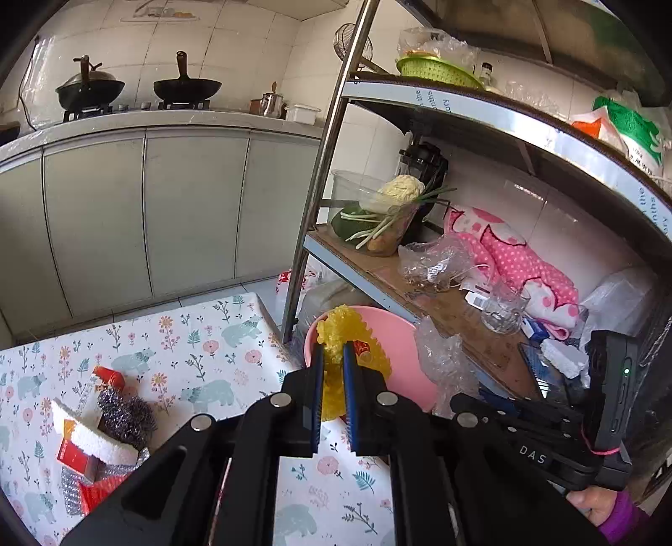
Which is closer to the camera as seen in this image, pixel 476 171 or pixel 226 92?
pixel 476 171

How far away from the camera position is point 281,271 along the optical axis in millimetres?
1313

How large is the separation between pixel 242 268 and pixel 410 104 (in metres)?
0.979

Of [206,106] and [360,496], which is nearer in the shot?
[360,496]

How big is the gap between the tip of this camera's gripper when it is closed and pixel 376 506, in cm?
19.3

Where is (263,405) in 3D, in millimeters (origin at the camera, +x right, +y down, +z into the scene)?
(-22, 38, 74)

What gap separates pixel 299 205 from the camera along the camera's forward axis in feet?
3.754

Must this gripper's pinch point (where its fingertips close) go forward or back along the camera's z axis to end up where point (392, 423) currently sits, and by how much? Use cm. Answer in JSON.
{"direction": "back", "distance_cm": 6.0}

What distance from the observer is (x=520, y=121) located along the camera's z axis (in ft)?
0.804

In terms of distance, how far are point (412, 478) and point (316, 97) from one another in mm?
1378

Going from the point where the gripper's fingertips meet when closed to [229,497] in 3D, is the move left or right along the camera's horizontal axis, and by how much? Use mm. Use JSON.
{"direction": "left", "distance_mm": 23}

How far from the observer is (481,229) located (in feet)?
1.960

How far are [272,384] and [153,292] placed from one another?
2.886ft

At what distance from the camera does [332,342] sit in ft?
0.416

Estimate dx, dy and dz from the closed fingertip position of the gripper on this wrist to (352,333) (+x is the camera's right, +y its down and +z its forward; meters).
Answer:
(0.010, -0.009, 0.009)

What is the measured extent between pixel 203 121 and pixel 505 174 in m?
0.947

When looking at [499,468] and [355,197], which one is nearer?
[499,468]

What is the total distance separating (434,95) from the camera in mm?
325

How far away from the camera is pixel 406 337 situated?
44.8cm

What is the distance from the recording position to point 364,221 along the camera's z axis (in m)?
0.550

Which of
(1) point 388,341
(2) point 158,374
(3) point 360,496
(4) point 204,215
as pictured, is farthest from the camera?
(4) point 204,215

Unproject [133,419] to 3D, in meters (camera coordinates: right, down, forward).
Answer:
(-0.191, 0.127, 0.166)

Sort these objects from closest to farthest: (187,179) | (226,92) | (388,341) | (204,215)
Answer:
(388,341) < (187,179) < (204,215) < (226,92)

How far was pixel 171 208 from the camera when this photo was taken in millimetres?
758

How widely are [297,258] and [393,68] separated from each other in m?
0.858

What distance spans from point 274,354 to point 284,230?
0.933m

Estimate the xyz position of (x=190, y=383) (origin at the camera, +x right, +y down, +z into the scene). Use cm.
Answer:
(-16.8, 11.4, 25.5)
